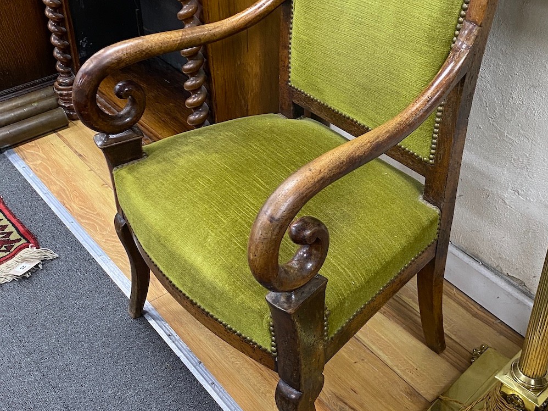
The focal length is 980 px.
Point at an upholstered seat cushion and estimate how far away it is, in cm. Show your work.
Location: (229, 198)
Endpoints: (119, 198), (435, 237)
Apparent span = √((435 - 119)² + (237 - 198)²) = 318 px
Actual span ≈ 51.1 cm
Depth = focal length · actual span / apparent span = 980 · 51.1 / 318 = 157.5 cm
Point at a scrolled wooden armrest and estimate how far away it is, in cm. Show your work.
Location: (334, 171)
Endpoints: (253, 273), (478, 28)
Apparent span = √((478 - 253)² + (273 - 28)²) = 333 px
Actual span ≈ 45.4 cm
Depth = focal length · actual span / apparent span = 980 · 45.4 / 333 = 133.6 cm
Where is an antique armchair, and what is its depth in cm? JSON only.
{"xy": [295, 169], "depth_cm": 164.5}
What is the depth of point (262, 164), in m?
1.652
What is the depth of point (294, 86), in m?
1.812
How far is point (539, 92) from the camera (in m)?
1.702
